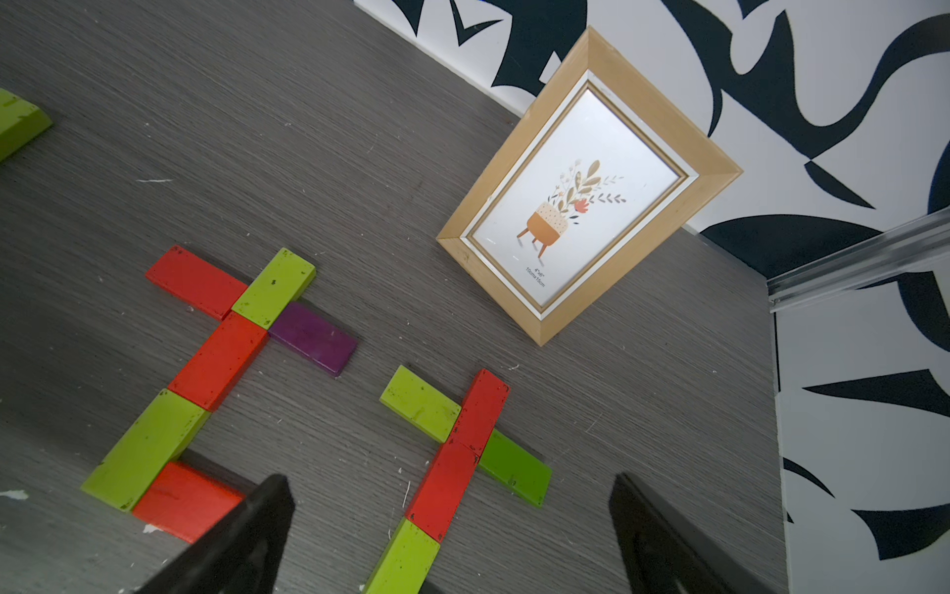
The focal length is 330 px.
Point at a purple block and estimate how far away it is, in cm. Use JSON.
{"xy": [302, 330], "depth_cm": 25.1}
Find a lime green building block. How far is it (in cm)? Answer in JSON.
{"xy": [401, 572], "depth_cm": 21.6}
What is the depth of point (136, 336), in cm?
23.6
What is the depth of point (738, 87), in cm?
37.2
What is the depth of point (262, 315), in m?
0.246
